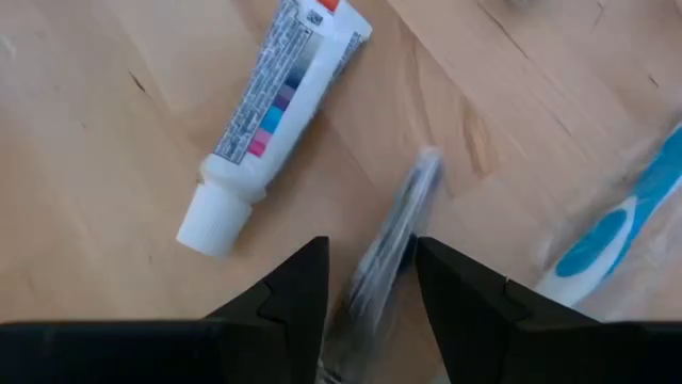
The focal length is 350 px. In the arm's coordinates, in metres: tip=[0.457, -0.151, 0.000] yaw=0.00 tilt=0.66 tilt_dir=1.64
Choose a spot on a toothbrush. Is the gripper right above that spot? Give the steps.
Toothbrush: at (590, 260)
Where the gripper would land: (375, 256)
Error right in the picture: about 0.062 m
Error up in the picture: about -0.003 m
Picture right, in the arm's axes = (cos(yaw), sin(yaw)) = (cos(0.00), sin(0.00)) = (1.000, 0.000)
Picture up, in the arm's axes = (-sin(yaw), cos(yaw)) = (0.000, 1.000)
Move = error right * picture right + error up * picture up = 0.062 * (1.000, 0.000) + (-0.003) * (0.000, 1.000) = (0.062, -0.003) m
Target = tip + move = (0.457, -0.151) + (0.062, -0.003) = (0.519, -0.154) m
Length of the move = sqrt(0.062^2 + (-0.003)^2) = 0.062 m
Lined up (within 0.02 m)? 0.062 >= 0.02, so no
